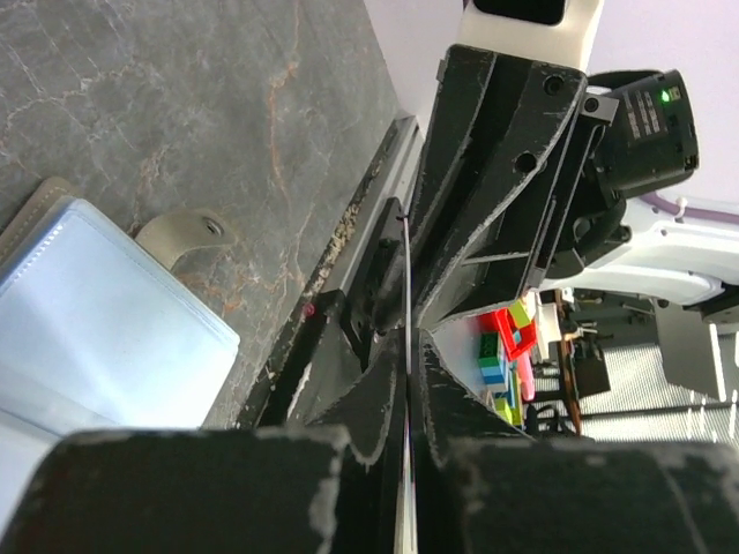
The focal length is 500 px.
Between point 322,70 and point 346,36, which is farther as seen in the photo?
point 346,36

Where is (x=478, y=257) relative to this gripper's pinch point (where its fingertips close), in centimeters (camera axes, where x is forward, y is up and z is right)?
(4.3, 2.6, 3.0)

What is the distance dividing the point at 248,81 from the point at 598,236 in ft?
0.823

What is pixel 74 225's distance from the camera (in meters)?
0.178

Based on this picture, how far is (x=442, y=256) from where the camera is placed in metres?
0.173

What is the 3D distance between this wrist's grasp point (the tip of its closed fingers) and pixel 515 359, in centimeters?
79.0

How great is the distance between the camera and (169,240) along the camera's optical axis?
0.237 m

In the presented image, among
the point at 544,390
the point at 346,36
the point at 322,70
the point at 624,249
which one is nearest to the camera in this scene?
the point at 624,249

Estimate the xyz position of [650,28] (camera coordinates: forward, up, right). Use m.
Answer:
(0.549, 0.290, 0.326)

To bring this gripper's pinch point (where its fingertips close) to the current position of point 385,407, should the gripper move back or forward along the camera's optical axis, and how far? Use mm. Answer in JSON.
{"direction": "back", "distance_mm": 62}

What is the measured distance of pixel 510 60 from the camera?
20.2 centimetres

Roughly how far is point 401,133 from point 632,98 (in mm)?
386

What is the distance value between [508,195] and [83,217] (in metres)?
0.150

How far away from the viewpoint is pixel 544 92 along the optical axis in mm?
190

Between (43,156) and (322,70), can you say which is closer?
(43,156)

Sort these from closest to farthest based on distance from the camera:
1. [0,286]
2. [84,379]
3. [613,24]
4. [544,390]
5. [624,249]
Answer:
[0,286] → [84,379] → [624,249] → [613,24] → [544,390]

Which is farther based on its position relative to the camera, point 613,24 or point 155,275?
point 613,24

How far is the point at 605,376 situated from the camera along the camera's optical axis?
3.209 meters

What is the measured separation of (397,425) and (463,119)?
15.2 cm

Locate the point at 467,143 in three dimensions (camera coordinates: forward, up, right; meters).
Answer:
(0.198, 0.054, 0.039)

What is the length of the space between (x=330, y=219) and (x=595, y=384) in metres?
3.301

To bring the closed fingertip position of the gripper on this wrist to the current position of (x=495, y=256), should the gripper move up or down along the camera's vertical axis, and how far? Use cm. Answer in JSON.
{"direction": "up", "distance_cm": 2.7}

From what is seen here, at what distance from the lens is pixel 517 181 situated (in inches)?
7.25

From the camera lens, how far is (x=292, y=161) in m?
0.362

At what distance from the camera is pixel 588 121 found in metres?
0.210

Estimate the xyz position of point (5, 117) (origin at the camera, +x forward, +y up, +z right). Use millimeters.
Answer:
(185, 56, -126)

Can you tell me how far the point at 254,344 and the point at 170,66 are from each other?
152mm
